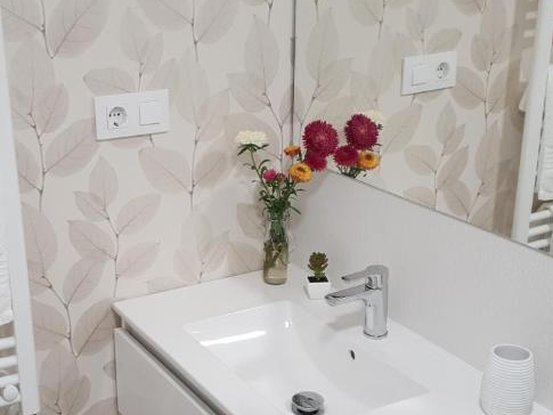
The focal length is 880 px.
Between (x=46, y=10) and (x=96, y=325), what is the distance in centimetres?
69

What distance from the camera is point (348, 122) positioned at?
1.88m

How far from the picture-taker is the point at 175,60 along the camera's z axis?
6.08 feet

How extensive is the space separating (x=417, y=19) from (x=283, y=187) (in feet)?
1.57

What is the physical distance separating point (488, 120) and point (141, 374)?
86cm

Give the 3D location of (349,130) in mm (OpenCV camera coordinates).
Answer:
(149, -157, 1854)

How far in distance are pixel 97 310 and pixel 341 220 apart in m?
0.58

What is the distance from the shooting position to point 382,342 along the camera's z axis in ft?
5.82

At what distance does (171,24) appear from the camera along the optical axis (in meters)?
1.83

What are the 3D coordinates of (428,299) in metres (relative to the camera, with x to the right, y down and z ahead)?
(0.30, 0.18, 1.76)

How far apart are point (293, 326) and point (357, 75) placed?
55cm

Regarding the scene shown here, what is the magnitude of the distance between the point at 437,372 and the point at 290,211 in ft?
1.91

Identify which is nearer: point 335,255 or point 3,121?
point 3,121

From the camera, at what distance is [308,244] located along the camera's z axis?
2.09 meters

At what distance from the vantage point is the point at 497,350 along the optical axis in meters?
1.51

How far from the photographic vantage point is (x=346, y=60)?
191cm

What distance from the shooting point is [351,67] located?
1.90 metres

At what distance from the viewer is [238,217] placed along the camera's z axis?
2.06 meters

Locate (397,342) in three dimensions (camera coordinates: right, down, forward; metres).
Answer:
(0.24, 0.27, 1.77)
